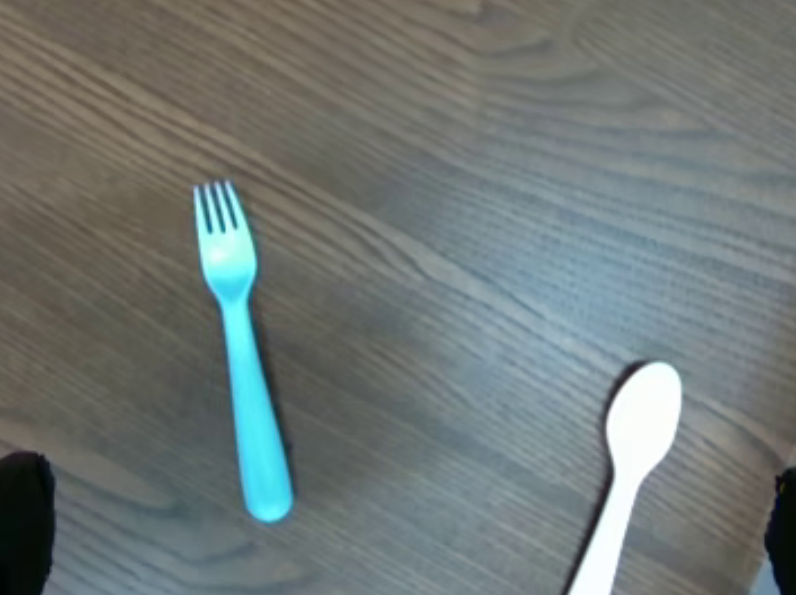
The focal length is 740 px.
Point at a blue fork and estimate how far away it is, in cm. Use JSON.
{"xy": [226, 242], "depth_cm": 34.4}
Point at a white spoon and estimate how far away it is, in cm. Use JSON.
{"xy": [643, 418], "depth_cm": 34.6}
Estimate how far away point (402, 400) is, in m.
0.350
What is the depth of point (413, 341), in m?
0.353
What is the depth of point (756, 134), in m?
0.369
